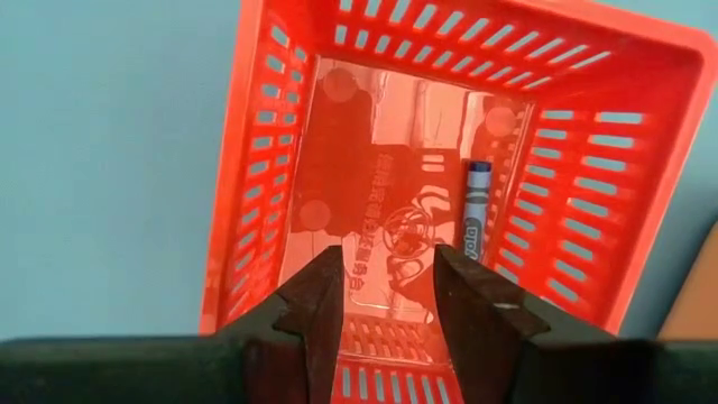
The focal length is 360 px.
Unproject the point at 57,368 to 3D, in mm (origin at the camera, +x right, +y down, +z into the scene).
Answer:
(-30, 16, 36)

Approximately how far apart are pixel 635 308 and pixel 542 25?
0.481 feet

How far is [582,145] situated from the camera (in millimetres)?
118

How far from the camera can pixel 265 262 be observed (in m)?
0.129

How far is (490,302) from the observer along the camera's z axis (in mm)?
75

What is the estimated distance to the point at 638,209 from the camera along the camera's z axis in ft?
0.322

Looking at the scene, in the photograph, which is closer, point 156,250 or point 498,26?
point 498,26

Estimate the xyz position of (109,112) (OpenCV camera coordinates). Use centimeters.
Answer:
(-9.0, -3.3, 13.1)

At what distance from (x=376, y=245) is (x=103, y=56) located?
4.73 inches

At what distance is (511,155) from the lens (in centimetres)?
14.4

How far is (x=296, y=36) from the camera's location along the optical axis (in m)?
0.109

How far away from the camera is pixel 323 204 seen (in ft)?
0.468

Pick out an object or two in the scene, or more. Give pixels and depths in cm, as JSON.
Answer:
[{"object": "red tray", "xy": [258, 168], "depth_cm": 10.1}]

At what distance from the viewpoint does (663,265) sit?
164mm

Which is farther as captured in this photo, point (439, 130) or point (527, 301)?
point (439, 130)

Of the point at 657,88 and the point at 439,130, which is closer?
the point at 657,88

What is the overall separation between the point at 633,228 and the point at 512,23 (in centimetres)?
6.4

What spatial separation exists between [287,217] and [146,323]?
0.076 meters
